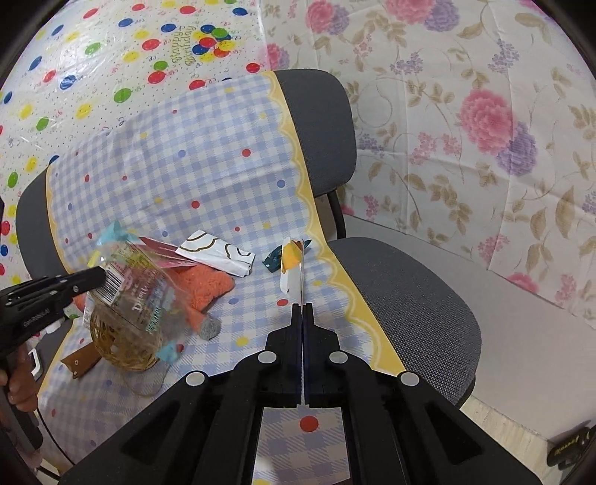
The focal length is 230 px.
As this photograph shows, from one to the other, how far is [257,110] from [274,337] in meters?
0.403

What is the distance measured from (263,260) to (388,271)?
0.217 m

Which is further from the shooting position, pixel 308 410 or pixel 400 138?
pixel 400 138

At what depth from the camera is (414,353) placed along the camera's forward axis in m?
0.191

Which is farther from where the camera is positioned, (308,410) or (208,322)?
(208,322)

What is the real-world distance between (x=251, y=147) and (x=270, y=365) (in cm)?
38.2

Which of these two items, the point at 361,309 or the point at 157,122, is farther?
the point at 157,122

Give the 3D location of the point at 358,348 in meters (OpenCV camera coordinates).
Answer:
(0.059, 0.095, 0.214)

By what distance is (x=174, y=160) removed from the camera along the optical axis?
0.344 meters

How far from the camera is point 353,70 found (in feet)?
1.268

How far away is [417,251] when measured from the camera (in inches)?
19.16

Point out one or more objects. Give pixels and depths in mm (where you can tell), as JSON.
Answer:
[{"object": "crinkly clear plastic bag", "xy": [140, 295]}, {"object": "woven basket", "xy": [125, 345], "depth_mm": 182}]

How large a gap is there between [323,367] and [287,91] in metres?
0.445

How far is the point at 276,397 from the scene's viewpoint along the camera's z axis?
0.061 m

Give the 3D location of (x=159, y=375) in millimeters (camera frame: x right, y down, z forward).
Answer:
(-157, 134, 195)

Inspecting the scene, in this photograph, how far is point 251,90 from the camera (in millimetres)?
345

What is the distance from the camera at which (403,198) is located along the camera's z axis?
45.9 cm

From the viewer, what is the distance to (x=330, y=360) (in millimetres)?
71
